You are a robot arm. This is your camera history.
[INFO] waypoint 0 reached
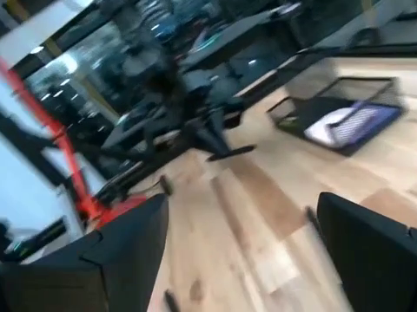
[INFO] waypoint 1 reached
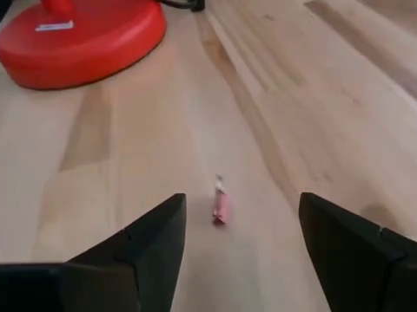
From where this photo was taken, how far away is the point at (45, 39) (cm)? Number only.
22
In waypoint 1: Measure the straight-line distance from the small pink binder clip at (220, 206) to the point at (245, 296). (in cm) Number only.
4
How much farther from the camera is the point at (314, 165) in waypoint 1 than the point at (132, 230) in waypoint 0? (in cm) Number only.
7
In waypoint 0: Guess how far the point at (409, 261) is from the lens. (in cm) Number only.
6
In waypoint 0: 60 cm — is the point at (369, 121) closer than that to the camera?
yes
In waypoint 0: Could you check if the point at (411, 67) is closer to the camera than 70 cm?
yes
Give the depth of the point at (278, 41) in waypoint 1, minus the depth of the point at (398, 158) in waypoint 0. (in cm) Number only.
-9
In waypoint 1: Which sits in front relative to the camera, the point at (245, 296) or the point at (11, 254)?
point at (245, 296)
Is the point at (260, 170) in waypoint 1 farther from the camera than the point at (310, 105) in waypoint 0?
no
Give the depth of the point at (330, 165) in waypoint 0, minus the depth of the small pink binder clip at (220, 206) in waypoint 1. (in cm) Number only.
24
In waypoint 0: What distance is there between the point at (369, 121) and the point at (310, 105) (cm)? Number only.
10
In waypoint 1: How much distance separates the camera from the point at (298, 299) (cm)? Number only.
10
